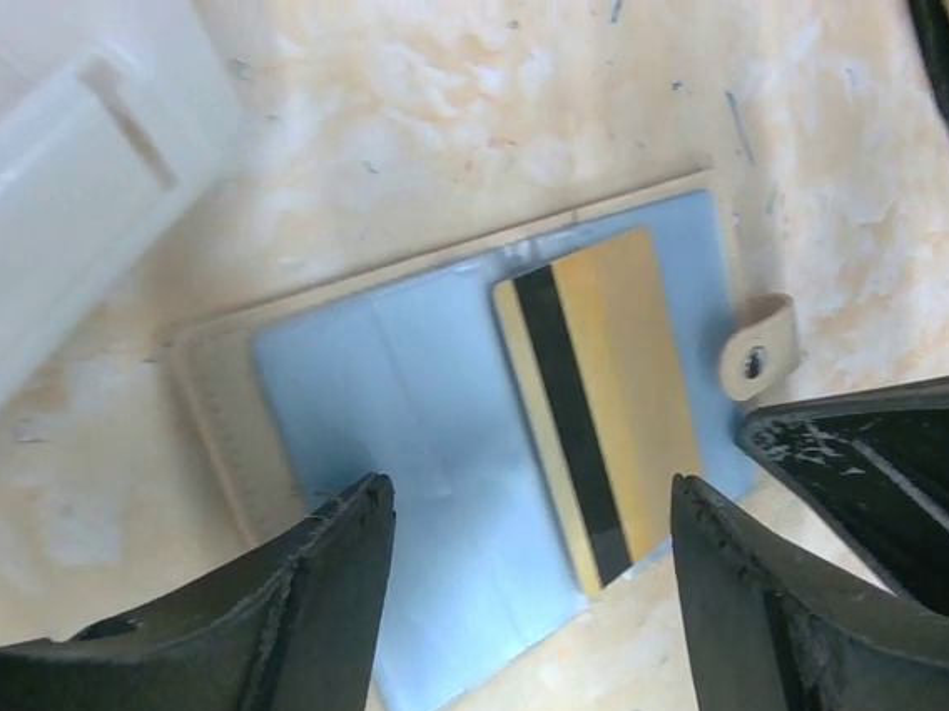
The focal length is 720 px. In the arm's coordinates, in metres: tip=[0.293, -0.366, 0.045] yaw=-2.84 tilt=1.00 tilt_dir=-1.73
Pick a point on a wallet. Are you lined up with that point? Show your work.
Wallet: at (637, 384)
Spot straight below the gripper: (461, 479)
Gap right in the picture ≈ 0.049 m
Gap up in the picture ≈ 0.023 m
Picture right, in the arm's axes = (cos(yaw), sin(yaw)) = (cos(-2.84), sin(-2.84)) = (-0.955, -0.297)
Picture up, in the arm's axes = (-sin(yaw), cos(yaw)) = (0.297, -0.955)
Move = gap right × picture right + gap up × picture up = 0.049 × (-0.955, -0.297) + 0.023 × (0.297, -0.955) = (-0.040, -0.037) m
Goal = tip + move = (0.293, -0.366) + (-0.040, -0.037) = (0.253, -0.403) m
Length of the move = √((-0.040)² + (-0.037)²) = 0.054 m
Lined up (within 0.02 m)? 0.054 ≥ 0.02, so no
